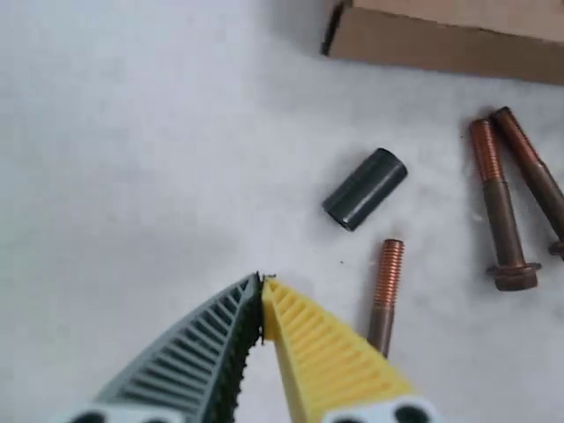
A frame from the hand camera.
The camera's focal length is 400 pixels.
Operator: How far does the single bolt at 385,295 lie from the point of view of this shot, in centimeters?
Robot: 17cm or so.
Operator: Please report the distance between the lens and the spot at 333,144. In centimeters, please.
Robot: Roughly 18cm.
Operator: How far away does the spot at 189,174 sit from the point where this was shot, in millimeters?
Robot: The spot at 189,174 sits about 176mm away.
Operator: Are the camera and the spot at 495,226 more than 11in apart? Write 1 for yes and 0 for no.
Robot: 0
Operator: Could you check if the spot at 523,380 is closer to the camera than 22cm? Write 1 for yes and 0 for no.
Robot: 1
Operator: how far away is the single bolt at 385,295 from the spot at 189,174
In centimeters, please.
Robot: I get 10cm.
